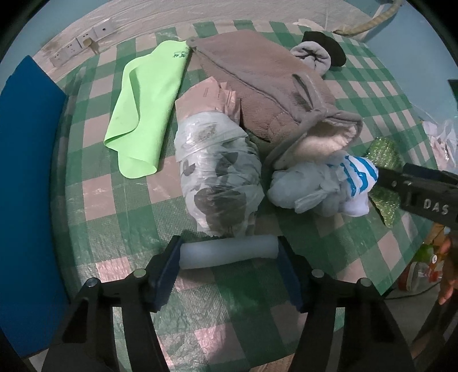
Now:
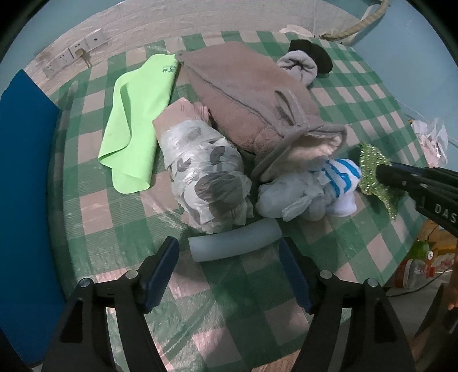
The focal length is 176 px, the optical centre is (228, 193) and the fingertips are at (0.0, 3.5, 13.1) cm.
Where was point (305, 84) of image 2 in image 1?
[319, 74]
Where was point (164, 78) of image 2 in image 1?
[175, 63]
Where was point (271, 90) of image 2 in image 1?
[287, 76]
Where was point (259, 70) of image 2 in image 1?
[274, 57]
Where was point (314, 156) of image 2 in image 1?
[328, 147]
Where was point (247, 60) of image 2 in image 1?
[261, 47]
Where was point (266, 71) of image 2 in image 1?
[281, 58]
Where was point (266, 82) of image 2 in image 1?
[281, 68]
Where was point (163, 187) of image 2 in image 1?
[171, 172]
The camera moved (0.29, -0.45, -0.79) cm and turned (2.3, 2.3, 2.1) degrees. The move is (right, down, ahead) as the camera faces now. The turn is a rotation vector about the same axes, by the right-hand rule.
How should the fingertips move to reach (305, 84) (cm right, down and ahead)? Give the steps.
In image 1: (319, 74)
Lens distortion: too large to triangulate
Depth ~ 17.7 cm
Right of the camera ~ 9.8 cm
Down from the camera ~ -13.7 cm
Offset = (right, down, depth) - fingertips = (9.8, -13.7, 17.7) - (0.0, 3.5, 13.1) = (9.8, -17.2, 4.6) cm
Would the fingertips close on that exact spot? no
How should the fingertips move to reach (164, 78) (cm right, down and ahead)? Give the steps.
In image 1: (175, 63)
Lens distortion: too large to triangulate
Depth ~ 16.5 cm
Right of the camera ~ -7.5 cm
Down from the camera ~ -13.4 cm
Offset = (right, down, depth) - fingertips = (-7.5, -13.4, 16.5) - (0.0, 3.5, 13.1) = (-7.5, -16.9, 3.4) cm
Would the fingertips close on that exact spot? no
